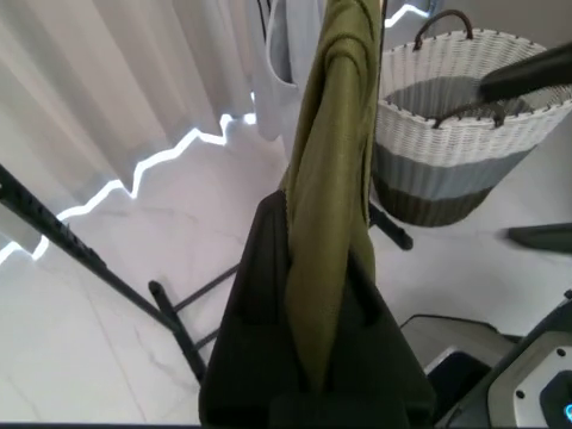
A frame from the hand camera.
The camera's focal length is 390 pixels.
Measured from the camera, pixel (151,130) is 1.5 m away.
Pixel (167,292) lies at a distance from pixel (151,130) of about 0.6 m.
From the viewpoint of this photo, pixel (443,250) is 1.2 m away.
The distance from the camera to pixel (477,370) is 0.8 m.
